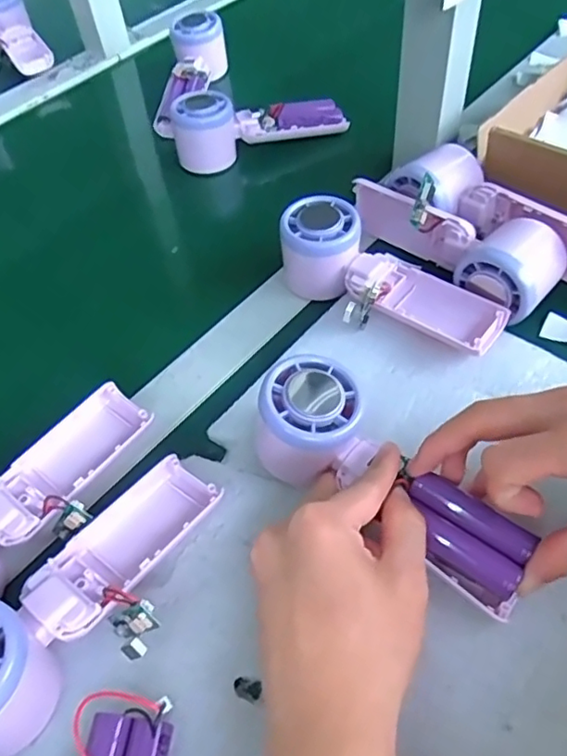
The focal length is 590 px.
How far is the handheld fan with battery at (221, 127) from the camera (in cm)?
55.8
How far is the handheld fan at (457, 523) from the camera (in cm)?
31.4
